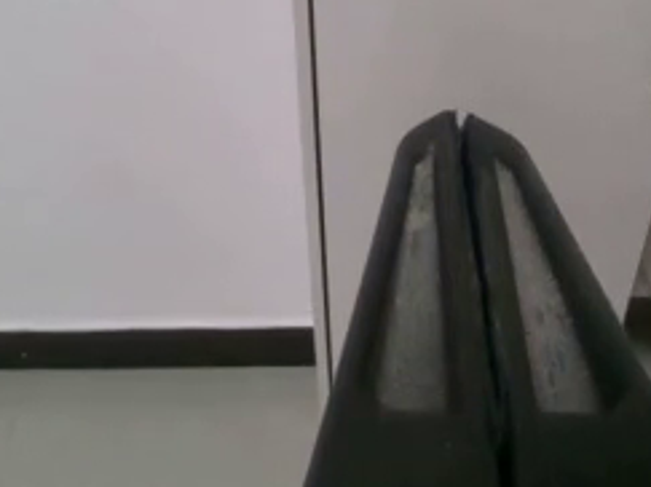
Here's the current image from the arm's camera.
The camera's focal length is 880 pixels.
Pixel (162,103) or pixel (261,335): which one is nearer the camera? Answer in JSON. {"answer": "pixel (162,103)"}
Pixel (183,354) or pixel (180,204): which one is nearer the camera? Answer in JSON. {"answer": "pixel (180,204)"}
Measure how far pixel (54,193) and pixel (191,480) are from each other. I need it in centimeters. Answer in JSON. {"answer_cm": 33.9}
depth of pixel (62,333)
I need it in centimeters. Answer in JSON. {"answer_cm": 103.4}
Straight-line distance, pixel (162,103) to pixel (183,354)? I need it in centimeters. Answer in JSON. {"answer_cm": 35.0}
